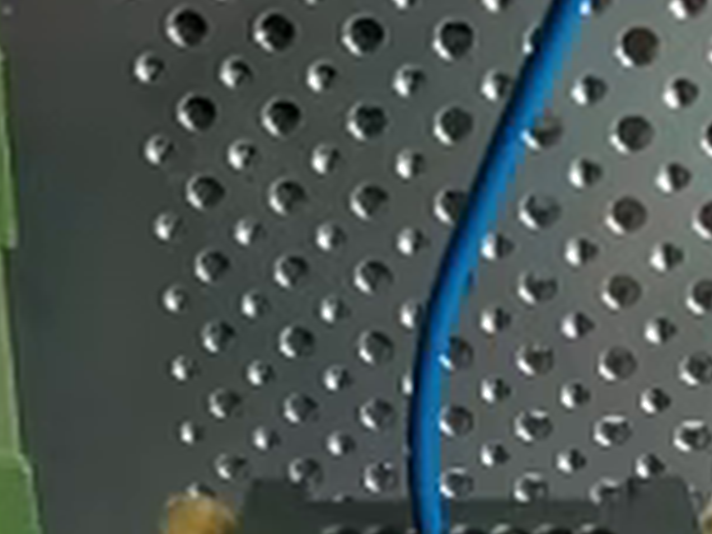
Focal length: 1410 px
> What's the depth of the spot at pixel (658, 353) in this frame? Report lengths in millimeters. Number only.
335
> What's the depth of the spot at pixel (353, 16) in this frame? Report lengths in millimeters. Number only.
309
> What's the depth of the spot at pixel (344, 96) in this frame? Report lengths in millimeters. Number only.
319
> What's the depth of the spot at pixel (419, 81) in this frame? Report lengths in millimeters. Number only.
316
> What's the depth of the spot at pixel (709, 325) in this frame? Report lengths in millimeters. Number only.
329
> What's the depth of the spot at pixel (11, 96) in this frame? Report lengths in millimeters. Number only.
335
